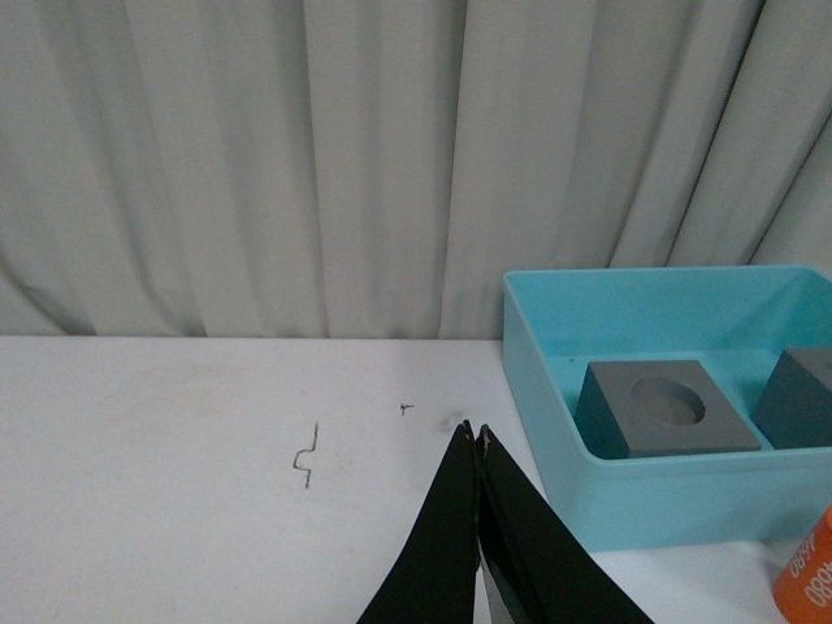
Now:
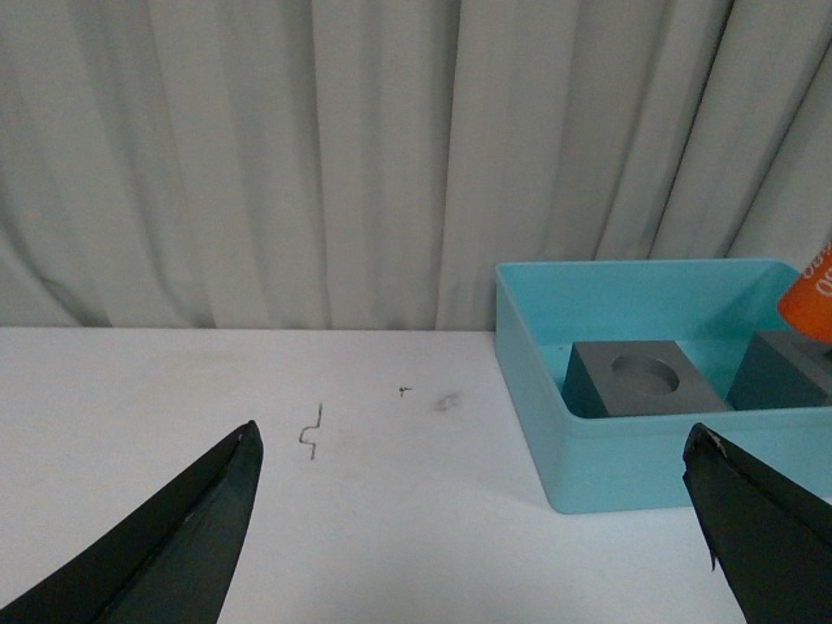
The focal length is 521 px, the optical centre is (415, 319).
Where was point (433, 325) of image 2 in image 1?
[437, 334]
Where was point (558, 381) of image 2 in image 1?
[570, 401]
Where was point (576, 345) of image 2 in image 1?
[592, 366]
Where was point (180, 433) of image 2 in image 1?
[165, 457]
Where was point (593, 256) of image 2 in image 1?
[608, 262]
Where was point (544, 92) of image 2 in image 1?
[559, 87]
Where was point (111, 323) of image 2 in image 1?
[95, 331]
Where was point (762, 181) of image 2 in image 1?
[794, 182]
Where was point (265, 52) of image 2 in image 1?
[252, 43]
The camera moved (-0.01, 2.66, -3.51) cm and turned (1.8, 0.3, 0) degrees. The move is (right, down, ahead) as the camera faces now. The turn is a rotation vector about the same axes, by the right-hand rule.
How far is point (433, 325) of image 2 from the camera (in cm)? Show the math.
Match in image 1: (437, 334)
Lens distortion: small
Without the rotation = (437, 334) rotated by (-1.8, -0.3, 0) degrees = (434, 350)
Shift in y = 350 - 325 = 25 px
Pixels from centre = 350 - 319 = 31 px
Depth = (focal length * move down - pixels from centre * move ahead) / shift = (521 * 2.66 - 31 * (-3.51)) / 25 = (1385.86 - (-108.81)) / 25 = 1494.67 / 25 = 59.8 cm
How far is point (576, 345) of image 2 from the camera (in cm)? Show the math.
Match in image 1: (592, 366)
Lens distortion: small
Without the rotation = (592, 366) rotated by (-1.8, -0.3, 0) degrees = (590, 382)
Shift in y = 382 - 345 = 37 px
Pixels from centre = 382 - 319 = 63 px
Depth = (focal length * move down - pixels from centre * move ahead) / shift = (521 * 2.66 - 63 * (-3.51)) / 37 = (1385.86 - (-221.13)) / 37 = 1606.99 / 37 = 43.4 cm
